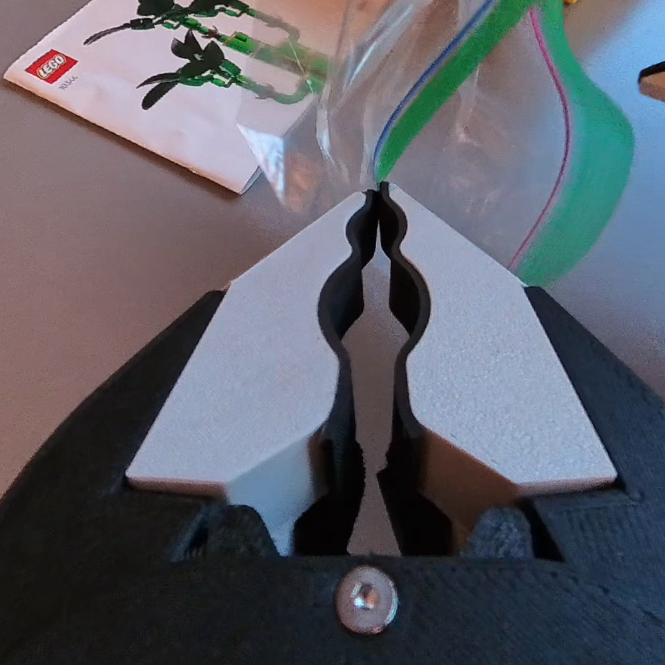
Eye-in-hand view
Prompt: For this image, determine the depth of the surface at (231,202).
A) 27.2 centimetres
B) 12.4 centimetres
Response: A)

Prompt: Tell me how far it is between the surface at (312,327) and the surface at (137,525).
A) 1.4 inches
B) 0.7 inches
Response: A)

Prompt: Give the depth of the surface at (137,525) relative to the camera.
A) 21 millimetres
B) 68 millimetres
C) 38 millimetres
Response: B)

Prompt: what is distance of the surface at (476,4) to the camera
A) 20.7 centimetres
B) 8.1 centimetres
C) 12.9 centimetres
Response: C)

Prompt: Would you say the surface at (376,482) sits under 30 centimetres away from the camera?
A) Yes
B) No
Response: A)

